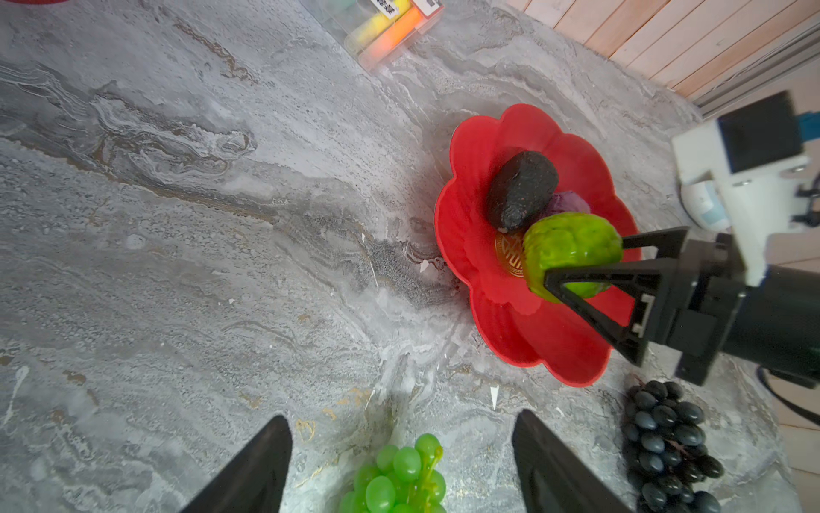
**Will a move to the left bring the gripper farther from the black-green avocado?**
yes

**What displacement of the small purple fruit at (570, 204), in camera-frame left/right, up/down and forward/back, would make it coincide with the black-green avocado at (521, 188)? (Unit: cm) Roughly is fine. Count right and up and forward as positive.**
(-5, 1, -2)

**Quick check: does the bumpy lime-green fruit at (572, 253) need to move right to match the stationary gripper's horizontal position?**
no

